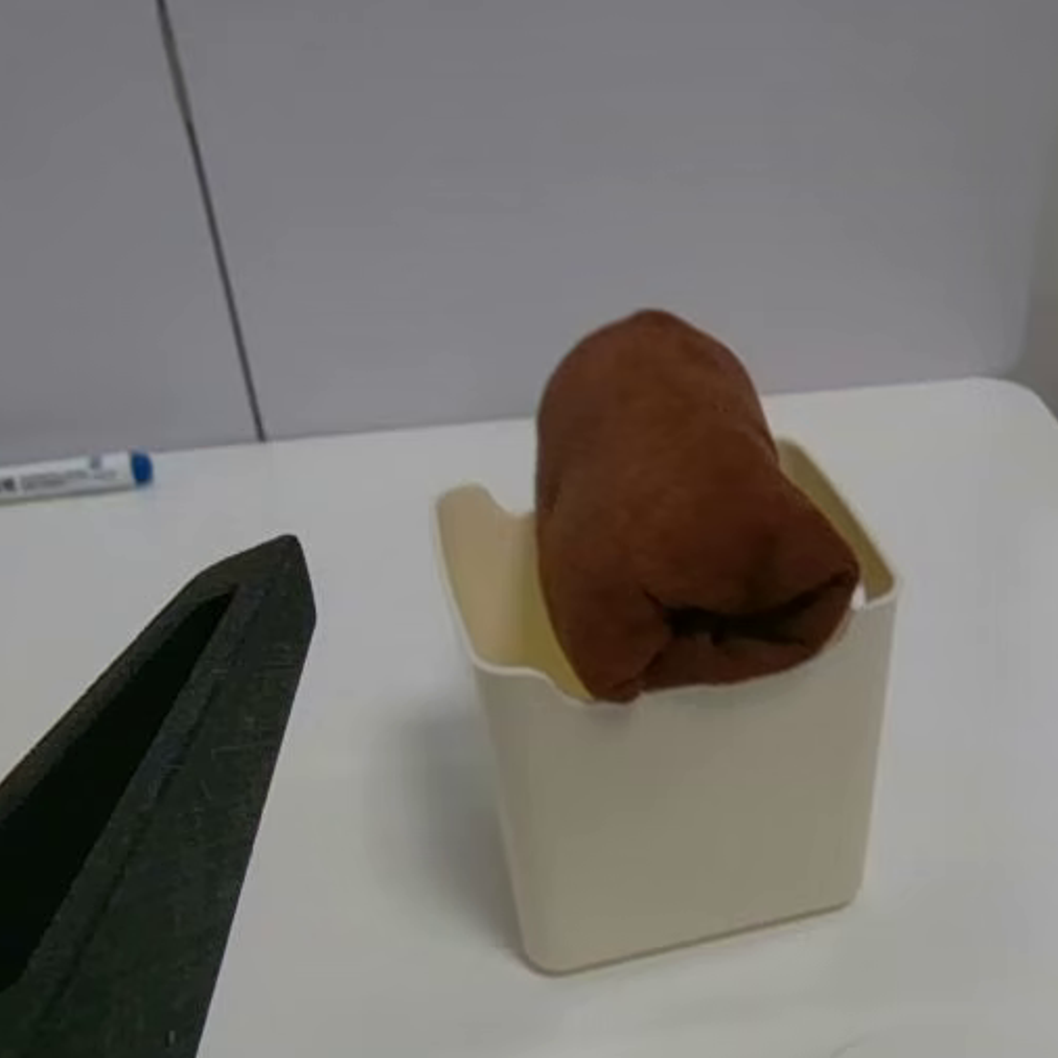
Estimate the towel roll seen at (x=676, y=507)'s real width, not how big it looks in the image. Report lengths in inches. 2.8 in
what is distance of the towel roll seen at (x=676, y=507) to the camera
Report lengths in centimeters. 33.0 cm
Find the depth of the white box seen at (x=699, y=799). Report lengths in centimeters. 37.9 cm
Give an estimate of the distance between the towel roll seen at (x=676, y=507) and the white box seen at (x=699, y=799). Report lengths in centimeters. 9.2 cm
